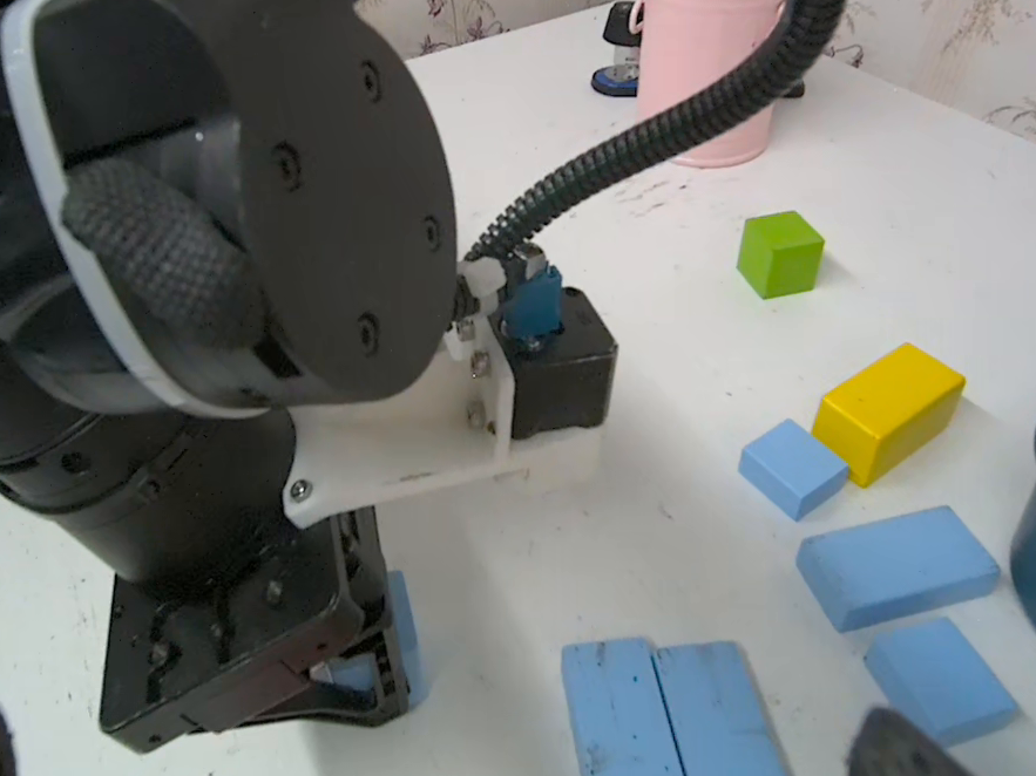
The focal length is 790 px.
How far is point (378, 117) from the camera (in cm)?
11.7
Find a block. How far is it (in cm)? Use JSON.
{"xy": [729, 755], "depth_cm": 24.1}
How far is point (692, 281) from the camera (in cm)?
44.0
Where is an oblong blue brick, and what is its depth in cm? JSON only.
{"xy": [628, 755], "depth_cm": 24.2}
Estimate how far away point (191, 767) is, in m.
0.262
